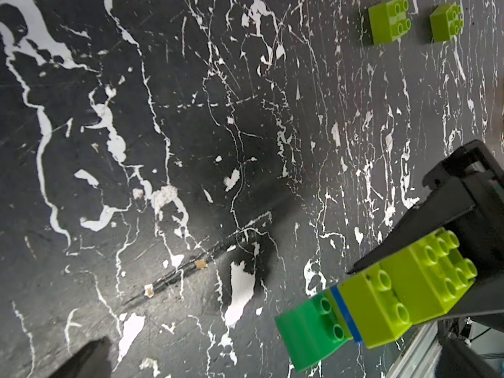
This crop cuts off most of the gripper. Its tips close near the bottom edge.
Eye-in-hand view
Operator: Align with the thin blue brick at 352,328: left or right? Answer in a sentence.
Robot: To center on the thin blue brick at 352,328, the arm must translate right.
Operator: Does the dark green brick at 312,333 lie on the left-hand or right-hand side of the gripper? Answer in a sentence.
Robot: The side of the gripper that the dark green brick at 312,333 is on is the right.
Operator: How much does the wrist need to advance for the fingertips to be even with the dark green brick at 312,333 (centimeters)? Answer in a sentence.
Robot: The fingertips would draw level with the dark green brick at 312,333 after a forward move of 6.2 centimeters.
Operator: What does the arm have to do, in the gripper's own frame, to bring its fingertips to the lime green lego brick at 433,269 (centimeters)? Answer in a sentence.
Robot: The hand-frame displacement from the fingertips to the lime green lego brick at 433,269 is 7.7 centimeters right, 2.8 centimeters down and 6.4 centimeters forward.
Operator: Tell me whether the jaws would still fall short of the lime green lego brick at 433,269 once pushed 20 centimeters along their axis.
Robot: no
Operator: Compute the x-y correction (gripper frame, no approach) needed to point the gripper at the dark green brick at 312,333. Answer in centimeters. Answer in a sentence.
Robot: The sideways and vertical offset from the gripper's axis to the dark green brick at 312,333 is 1.9 centimeters right and 6.7 centimeters down.
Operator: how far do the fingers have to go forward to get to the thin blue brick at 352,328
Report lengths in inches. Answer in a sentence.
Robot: Looking down the gripper's axis, the fingertips are behind the thin blue brick at 352,328 by 2.3 inches.
